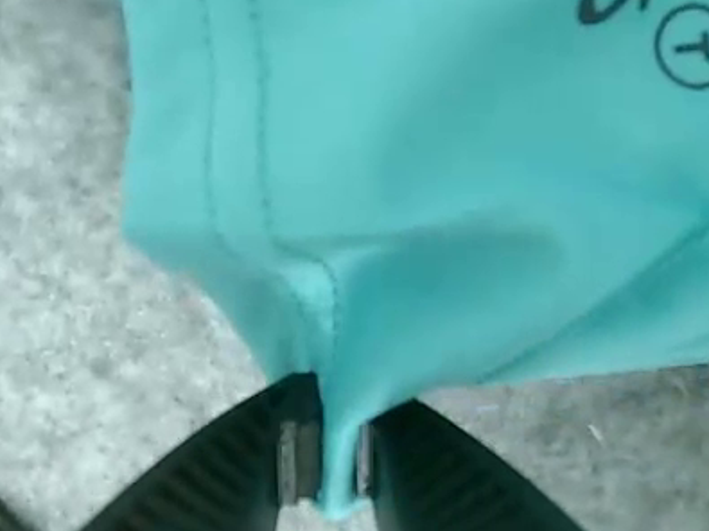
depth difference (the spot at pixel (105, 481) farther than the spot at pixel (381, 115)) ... 4 centimetres
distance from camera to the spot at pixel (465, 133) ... 11 centimetres
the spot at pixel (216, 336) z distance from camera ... 12 centimetres
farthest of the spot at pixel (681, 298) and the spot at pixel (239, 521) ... the spot at pixel (681, 298)
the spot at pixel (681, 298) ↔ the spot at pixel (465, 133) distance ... 4 centimetres
